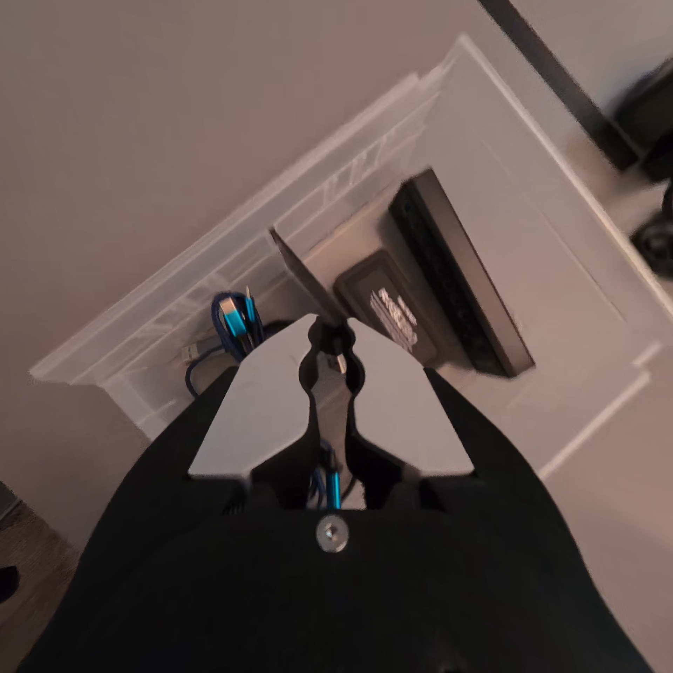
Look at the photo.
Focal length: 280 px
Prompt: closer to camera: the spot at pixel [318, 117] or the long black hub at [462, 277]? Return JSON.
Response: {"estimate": "long black hub at [462, 277]"}

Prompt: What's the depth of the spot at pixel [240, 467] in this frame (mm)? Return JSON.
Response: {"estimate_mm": 65}

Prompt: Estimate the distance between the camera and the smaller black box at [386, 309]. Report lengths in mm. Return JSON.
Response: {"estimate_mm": 222}

